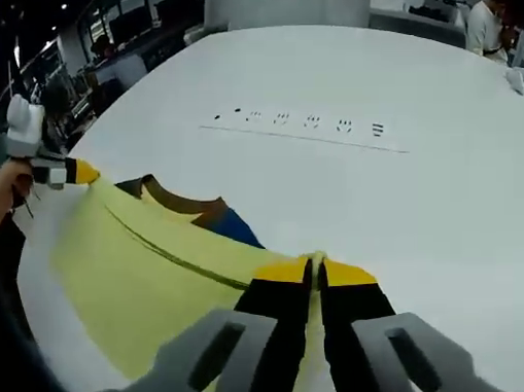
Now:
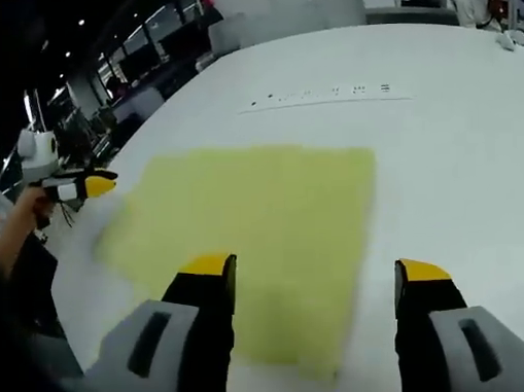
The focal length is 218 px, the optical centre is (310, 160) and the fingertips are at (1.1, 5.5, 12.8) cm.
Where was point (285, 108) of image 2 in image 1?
[251, 134]
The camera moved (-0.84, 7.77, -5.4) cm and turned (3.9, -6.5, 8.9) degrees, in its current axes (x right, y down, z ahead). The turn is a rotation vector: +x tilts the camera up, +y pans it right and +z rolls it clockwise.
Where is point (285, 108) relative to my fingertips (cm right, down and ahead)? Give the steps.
Same point in image 1: (251, 134)
Lens distortion: small
With the camera's turn undone = (251, 134) rotated by (-3.9, 6.5, -8.9) degrees = (275, 157)
Disparity in y = 157 - 108 = 49 px
Pixels from centre = 157 - 160 = -3 px
Depth = (focal length · move down - pixels from centre · move ahead) / disparity = (218 · 7.77 - (-3) · (-5.4)) / 49 = (1693.86 - 16.2) / 49 = 1677.66 / 49 = 34.2 cm
Right of the camera ≈ -4.0 cm
Down from the camera ≈ -8.4 cm
Offset = (right, down, depth) - fingertips = (-4.0, -8.4, 34.2) - (1.1, 5.5, 12.8) = (-5.1, -13.9, 21.4) cm
Would closing now pinch that exact spot? no
